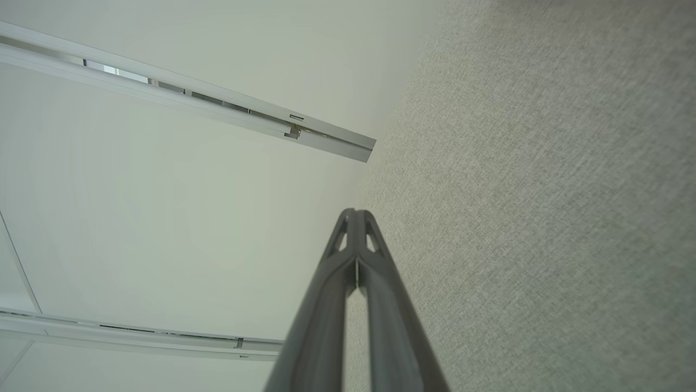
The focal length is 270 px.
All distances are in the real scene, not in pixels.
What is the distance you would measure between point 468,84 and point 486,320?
18.3cm

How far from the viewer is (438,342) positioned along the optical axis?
0.624ft

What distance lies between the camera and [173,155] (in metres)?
0.576

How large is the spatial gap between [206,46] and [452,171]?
1.762ft

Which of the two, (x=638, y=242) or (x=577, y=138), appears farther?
(x=577, y=138)

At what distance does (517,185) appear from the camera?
0.159 m

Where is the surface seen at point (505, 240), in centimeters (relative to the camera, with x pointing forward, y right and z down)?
(15.9, 9.4, 2.7)

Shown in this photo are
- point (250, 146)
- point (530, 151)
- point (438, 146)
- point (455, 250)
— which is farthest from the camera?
point (250, 146)

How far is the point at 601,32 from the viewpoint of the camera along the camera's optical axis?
131 mm

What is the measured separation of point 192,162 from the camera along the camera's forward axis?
23.12 inches

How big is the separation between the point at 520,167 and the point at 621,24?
8.3 centimetres

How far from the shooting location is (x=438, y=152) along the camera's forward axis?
24.3cm

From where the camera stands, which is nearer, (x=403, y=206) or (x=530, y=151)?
(x=530, y=151)

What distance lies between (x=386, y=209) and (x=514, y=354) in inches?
7.45

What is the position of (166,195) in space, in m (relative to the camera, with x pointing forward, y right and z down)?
(0.603, -0.411, 0.002)

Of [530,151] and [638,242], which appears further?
[530,151]

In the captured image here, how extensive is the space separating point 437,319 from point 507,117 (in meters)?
0.150

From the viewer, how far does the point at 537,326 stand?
0.436ft

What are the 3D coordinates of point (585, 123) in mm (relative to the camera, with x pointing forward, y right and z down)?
(131, 119, -36)

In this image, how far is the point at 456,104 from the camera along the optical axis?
236mm

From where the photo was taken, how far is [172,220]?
0.626 m

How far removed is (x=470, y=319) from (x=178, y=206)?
0.651 m

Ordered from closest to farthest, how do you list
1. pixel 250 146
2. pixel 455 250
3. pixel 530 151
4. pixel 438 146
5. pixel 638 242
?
pixel 638 242
pixel 530 151
pixel 455 250
pixel 438 146
pixel 250 146
